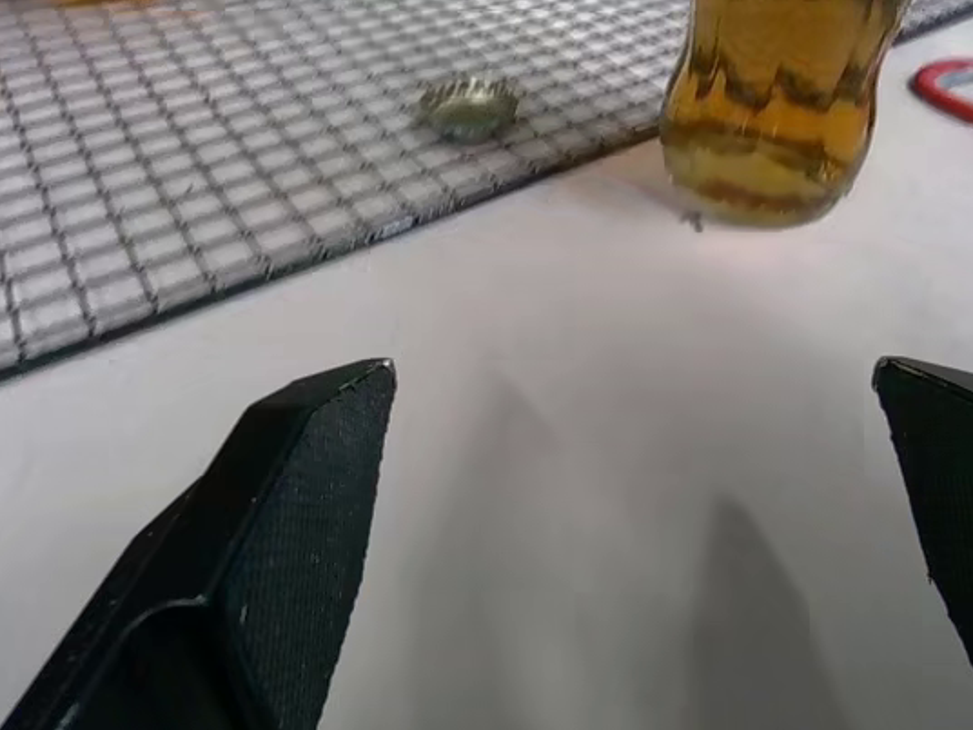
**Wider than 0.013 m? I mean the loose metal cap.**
Yes

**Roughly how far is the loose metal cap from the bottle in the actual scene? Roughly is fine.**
About 0.09 m

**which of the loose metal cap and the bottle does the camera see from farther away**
The loose metal cap

